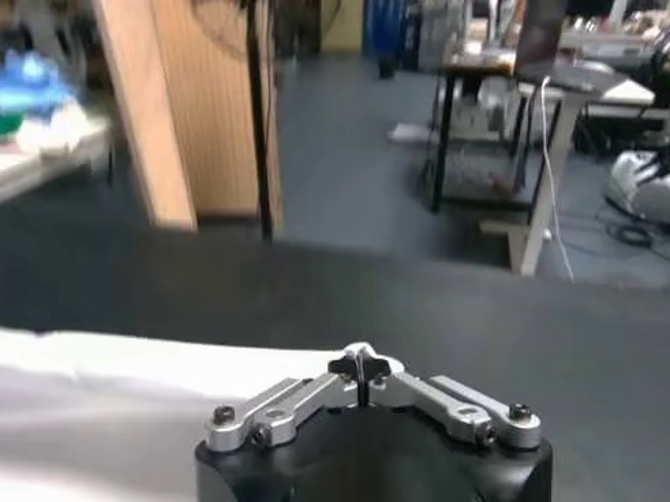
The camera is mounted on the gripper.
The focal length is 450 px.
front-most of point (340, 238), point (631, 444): point (631, 444)
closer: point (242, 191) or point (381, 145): point (242, 191)
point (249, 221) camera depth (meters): 2.2
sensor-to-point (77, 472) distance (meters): 0.3
